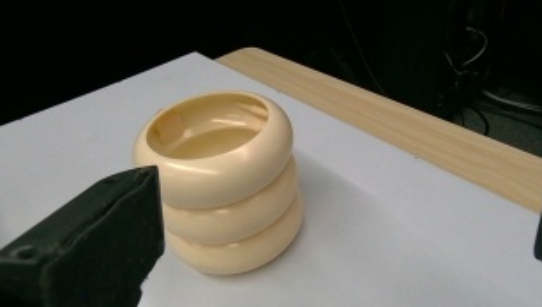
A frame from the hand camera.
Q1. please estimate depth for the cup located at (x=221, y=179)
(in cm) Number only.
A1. 21.9

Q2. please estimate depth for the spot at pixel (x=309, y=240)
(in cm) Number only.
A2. 28.7

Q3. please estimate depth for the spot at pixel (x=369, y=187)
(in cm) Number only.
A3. 32.0

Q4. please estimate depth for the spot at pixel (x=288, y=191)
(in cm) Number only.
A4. 25.6

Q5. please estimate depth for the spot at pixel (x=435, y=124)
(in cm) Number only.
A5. 41.2

